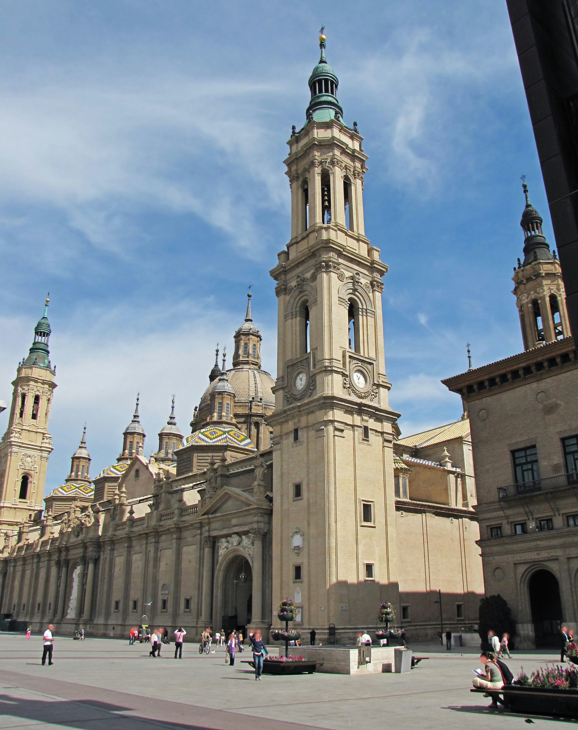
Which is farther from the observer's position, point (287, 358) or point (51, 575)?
point (51, 575)

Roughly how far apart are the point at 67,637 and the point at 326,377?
40135mm

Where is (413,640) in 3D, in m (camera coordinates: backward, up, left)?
(-42.56, -17.58, -7.97)

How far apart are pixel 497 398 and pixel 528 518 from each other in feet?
23.3

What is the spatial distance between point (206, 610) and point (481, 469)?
21.8 meters

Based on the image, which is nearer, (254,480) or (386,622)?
(386,622)

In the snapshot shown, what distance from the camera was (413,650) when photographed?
38250 millimetres

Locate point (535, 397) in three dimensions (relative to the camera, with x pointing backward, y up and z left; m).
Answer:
(-36.34, -1.79, -13.45)

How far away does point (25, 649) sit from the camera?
38031mm

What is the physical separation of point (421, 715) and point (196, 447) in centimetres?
5388

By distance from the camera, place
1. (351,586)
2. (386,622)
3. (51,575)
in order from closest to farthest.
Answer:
(386,622), (351,586), (51,575)

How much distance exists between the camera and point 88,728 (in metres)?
11.3

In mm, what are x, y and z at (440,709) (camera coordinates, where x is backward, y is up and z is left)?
(-14445, -7460, -3287)

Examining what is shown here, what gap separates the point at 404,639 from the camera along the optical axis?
33.0 metres

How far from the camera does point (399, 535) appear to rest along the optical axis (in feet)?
146

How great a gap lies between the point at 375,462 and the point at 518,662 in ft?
58.7

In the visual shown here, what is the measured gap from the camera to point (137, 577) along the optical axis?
188ft

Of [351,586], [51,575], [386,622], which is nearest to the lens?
[386,622]

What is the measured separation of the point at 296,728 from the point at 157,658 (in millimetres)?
22547

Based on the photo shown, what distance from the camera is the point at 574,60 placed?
15172 mm

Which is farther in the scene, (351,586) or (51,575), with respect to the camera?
(51,575)

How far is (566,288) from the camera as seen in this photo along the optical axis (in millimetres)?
12961

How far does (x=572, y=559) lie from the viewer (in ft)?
106
